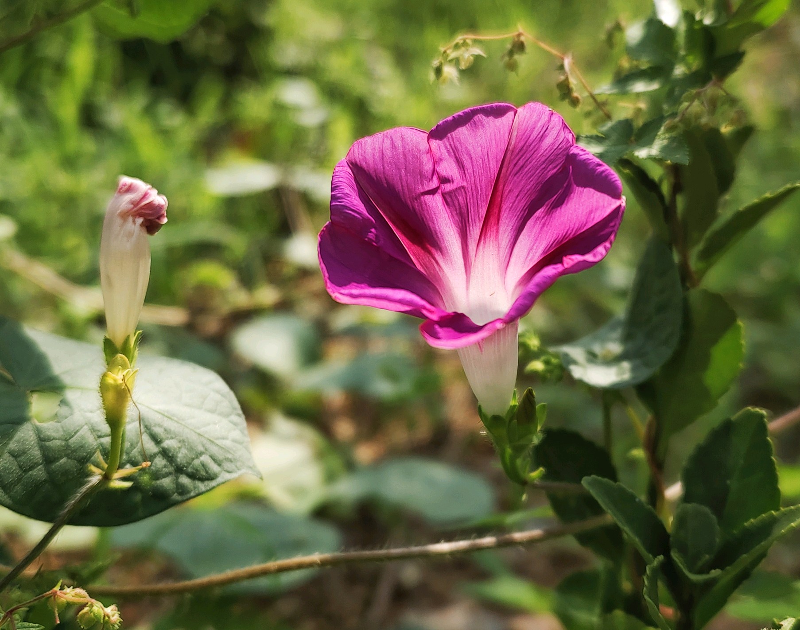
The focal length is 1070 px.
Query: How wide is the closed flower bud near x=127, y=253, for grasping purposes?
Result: Roughly 8 mm.
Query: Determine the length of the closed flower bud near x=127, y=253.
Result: Roughly 27 mm at its longest.
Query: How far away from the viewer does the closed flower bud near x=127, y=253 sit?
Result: 176 mm, roughly.
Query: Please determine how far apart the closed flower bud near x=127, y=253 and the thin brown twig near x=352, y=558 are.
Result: They're about 64 mm apart.
